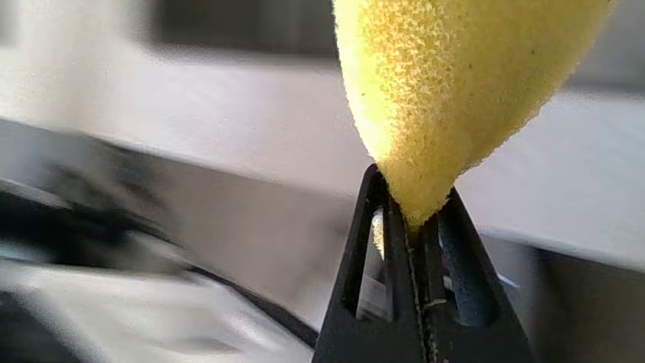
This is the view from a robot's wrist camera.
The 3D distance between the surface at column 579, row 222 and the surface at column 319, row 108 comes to 22 centimetres.
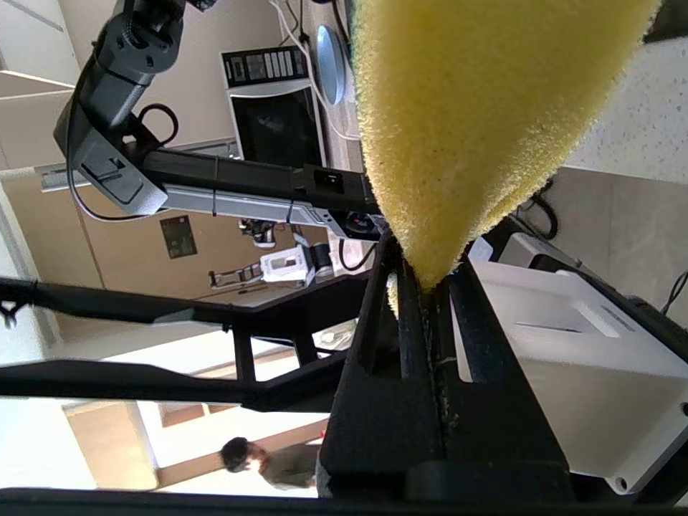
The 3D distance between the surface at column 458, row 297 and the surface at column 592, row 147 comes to 38 centimetres.
